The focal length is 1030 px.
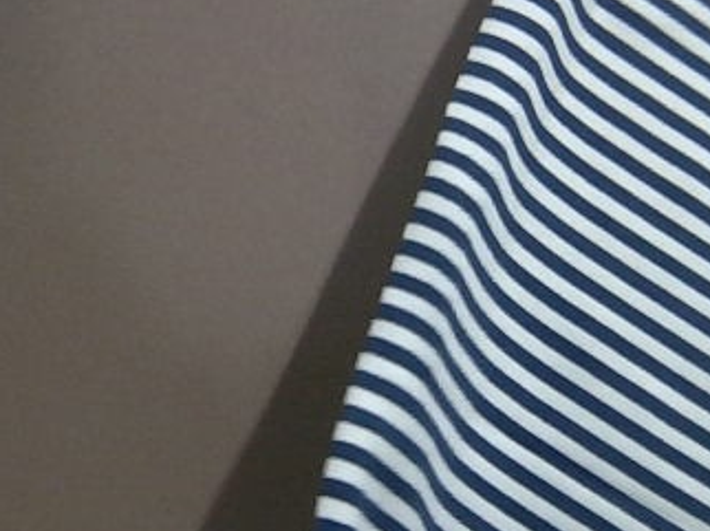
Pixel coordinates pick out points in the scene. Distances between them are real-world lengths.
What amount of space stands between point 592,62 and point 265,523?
4.22 inches

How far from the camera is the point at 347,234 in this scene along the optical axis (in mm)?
197

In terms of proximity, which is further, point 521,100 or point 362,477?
point 521,100

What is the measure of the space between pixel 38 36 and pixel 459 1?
0.083 m

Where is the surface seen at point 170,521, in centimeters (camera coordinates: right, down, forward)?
(-3.4, 4.7, 18.6)

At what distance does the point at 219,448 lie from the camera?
189 millimetres

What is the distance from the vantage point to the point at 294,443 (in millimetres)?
191

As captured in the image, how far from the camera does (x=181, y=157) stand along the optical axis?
0.635 feet

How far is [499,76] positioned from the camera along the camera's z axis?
0.192 m

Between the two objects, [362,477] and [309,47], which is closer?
[362,477]

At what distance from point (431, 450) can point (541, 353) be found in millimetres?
29

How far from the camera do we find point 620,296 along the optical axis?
19.8 centimetres

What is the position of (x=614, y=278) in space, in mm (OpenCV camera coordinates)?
(48, 2, 198)

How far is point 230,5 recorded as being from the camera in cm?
19.8

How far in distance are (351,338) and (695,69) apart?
85 mm

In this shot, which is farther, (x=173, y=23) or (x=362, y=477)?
(x=173, y=23)

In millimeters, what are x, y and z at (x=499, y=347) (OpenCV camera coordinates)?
(26, 15, 192)

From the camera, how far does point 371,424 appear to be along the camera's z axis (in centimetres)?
17.4

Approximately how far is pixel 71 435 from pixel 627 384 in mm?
103

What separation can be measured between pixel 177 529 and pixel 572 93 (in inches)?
4.36

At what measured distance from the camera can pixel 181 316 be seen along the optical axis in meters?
0.190
